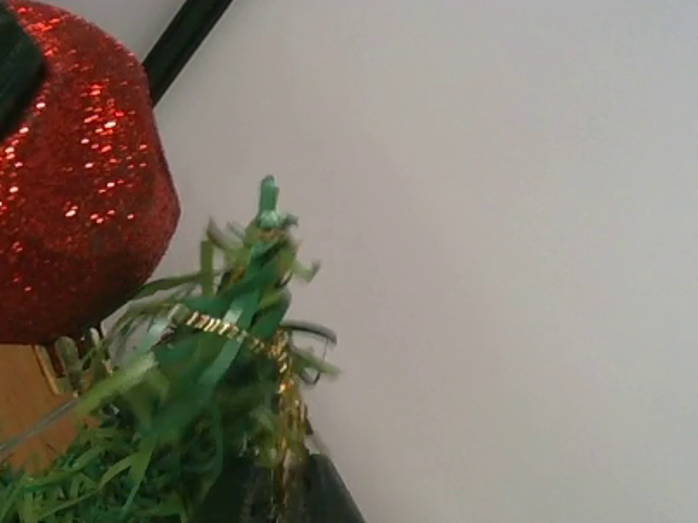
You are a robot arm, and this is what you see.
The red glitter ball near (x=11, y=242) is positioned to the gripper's left.
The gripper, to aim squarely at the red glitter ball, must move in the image up.
